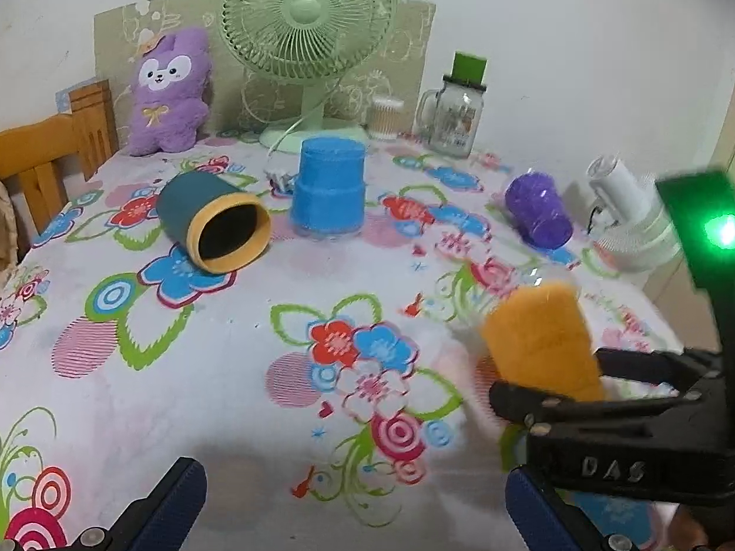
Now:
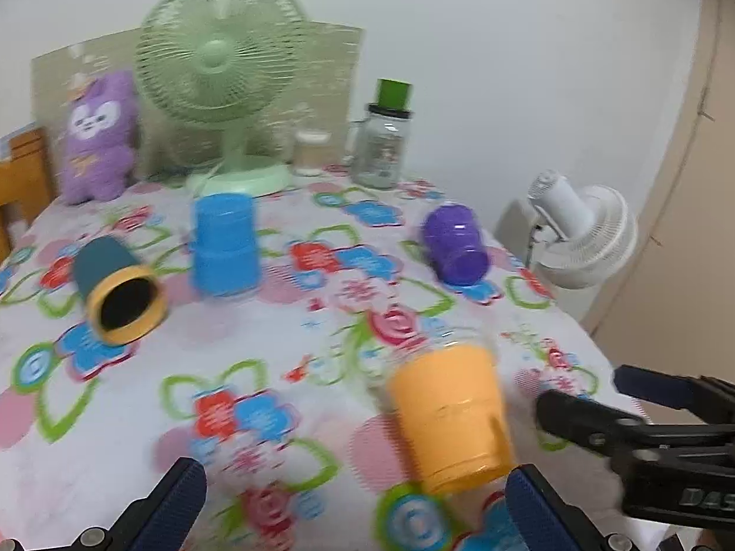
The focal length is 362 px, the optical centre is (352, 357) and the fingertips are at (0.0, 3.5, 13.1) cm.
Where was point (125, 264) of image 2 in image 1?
[230, 191]
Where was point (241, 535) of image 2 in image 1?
[371, 463]
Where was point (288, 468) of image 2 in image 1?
[414, 397]
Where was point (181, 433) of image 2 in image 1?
[296, 359]
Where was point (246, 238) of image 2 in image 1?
[356, 177]
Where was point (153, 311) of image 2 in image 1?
[257, 241]
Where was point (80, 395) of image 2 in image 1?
[173, 321]
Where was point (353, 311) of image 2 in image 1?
[454, 260]
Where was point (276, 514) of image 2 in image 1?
[406, 442]
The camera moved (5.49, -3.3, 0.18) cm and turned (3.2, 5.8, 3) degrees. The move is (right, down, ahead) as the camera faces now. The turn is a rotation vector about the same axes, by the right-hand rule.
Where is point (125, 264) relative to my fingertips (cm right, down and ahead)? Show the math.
Match in image 1: (230, 191)
Lens distortion: too large to triangulate
Estimated depth ≈ 23.0 cm
Right of the camera ≈ -17.4 cm
Down from the camera ≈ -7.1 cm
Offset = (right, down, depth) - fingertips = (-17.4, -7.1, 23.0) - (0.0, 3.5, 13.1) = (-17.4, -10.6, 9.9) cm
Would the fingertips close on that exact spot? no
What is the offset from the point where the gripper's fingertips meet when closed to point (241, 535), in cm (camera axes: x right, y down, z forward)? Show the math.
Match in image 1: (371, 463)
Lens distortion: too large to triangulate
Estimated depth ≈ 17.2 cm
Right of the camera ≈ -6.0 cm
Down from the camera ≈ 9.6 cm
Offset = (right, down, depth) - fingertips = (-6.0, 9.6, 17.2) - (0.0, 3.5, 13.1) = (-6.0, 6.1, 4.1) cm
Would the fingertips close on that exact spot? no
